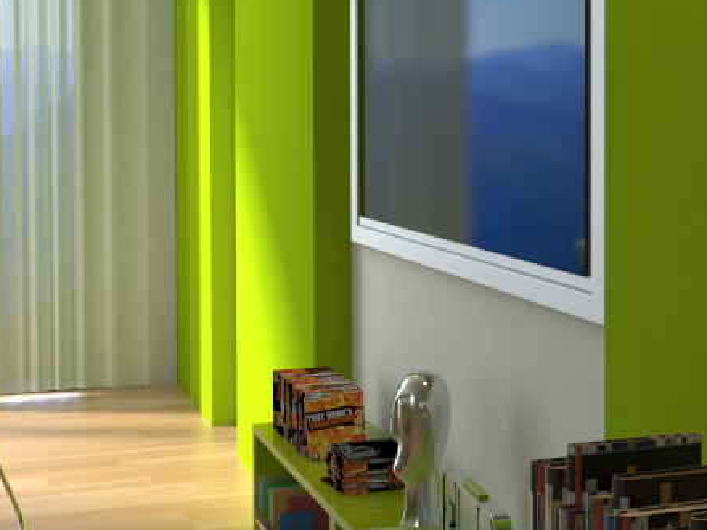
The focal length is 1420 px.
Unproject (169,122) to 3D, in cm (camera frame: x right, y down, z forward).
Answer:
(-78, -61, 617)

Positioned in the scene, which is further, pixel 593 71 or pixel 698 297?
pixel 593 71

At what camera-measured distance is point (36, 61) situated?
5.86 metres

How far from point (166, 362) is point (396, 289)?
2.98 m

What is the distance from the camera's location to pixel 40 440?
5.28m

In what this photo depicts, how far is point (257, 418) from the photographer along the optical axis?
4611 mm

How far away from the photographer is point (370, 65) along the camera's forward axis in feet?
11.5

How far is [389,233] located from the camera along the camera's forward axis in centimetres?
340

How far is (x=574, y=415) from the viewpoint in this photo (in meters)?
2.46

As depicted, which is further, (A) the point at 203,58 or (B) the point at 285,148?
(A) the point at 203,58

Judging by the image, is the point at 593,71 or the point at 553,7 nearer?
the point at 593,71

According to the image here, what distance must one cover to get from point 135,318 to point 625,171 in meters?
4.31

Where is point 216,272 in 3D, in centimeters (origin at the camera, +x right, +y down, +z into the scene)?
(-50, 2, 538)

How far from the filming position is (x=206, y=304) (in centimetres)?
550

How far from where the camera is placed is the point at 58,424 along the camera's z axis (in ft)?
18.1

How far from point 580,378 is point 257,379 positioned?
2278 millimetres

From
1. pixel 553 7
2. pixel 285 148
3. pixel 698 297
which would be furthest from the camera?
pixel 285 148

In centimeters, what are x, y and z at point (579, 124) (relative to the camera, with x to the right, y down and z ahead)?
(37, -23, 231)

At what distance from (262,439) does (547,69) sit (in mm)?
1518

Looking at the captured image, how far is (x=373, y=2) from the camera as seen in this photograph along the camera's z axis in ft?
11.3

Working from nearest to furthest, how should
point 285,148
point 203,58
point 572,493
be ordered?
point 572,493
point 285,148
point 203,58

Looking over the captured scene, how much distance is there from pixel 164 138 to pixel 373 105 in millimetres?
2830

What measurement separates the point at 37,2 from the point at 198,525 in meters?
2.58
